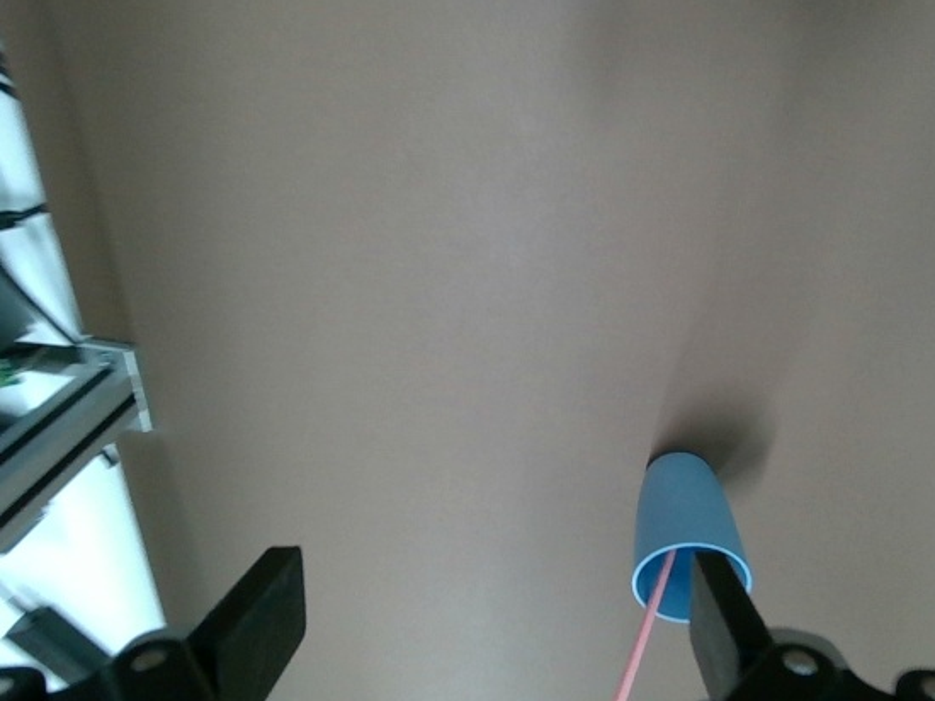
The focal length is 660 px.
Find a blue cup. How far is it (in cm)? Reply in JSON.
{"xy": [685, 518], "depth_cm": 42.9}
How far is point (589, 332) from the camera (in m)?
0.459
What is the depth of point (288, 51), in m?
0.382
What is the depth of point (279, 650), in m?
0.136
